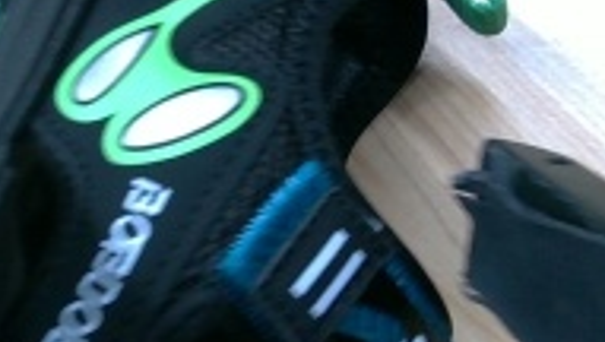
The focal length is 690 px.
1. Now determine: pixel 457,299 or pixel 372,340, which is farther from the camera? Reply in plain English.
Pixel 457,299 sits farther back.
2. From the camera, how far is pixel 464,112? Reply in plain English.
15.5 cm or so.
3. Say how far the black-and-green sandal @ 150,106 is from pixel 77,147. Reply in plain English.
That's roughly 1.4 cm.
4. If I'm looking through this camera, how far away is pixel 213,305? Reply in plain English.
Somewhere near 9.5 cm.
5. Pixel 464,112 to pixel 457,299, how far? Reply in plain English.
About 4.0 cm.
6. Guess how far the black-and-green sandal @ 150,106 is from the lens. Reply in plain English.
Roughly 10.5 cm.
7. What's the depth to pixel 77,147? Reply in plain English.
Estimated at 9.7 cm.
